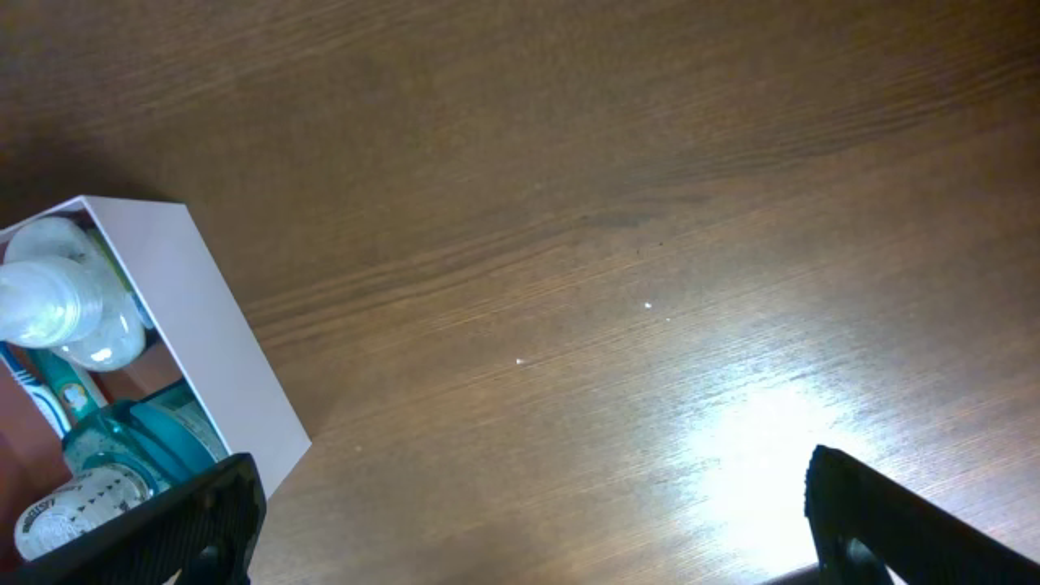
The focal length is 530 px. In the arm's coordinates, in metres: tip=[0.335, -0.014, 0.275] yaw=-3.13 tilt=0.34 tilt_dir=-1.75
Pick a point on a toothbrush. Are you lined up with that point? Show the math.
Toothbrush: pixel (49, 407)
Spot straight below the gripper: (491, 300)
Gap right in the image ≈ -0.293 m
Gap up in the image ≈ -0.070 m
Image right, in the arm's axes = (cos(yaw), sin(yaw)) = (cos(-3.13), sin(-3.13)) = (-1.000, -0.012)
Image up, in the arm's axes = (-sin(yaw), cos(yaw)) = (0.012, -1.000)
Move = gap right × image right + gap up × image up = -0.293 × (-1.000, -0.012) + (-0.070) × (0.012, -1.000) = (0.292, 0.074) m
Goal = tip + move = (0.335, -0.014) + (0.292, 0.074) = (0.627, 0.060) m
Length of the move = √(0.292² + 0.074²) = 0.301 m
Lined up (within 0.02 m)? 0.301 ≥ 0.02, so no
